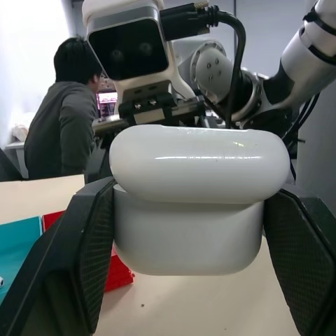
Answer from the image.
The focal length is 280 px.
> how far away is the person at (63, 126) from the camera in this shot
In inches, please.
34.9 in
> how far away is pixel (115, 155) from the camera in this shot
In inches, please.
3.1 in
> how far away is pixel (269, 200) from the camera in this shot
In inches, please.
3.6 in
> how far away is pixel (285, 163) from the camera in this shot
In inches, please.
3.2 in
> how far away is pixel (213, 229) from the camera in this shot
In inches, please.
3.4 in
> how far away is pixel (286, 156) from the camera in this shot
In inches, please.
3.2 in
